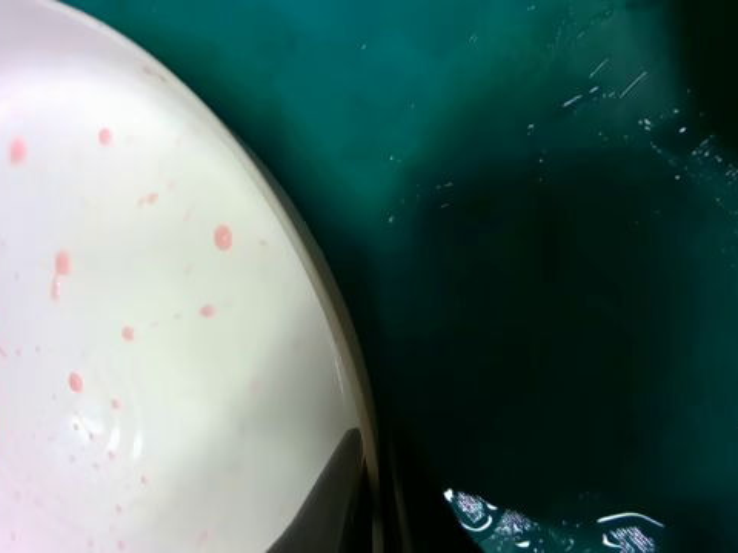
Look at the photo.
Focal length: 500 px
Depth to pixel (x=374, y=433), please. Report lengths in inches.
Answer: 3.7 inches.
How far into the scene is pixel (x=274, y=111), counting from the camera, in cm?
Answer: 10.0 centimetres.
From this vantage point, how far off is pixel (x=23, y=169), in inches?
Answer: 4.7 inches.
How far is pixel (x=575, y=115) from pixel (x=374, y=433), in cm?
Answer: 6.6 centimetres.
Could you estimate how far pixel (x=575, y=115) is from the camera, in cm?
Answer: 8.0 centimetres.
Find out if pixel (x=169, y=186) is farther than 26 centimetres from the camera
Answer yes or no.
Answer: No.
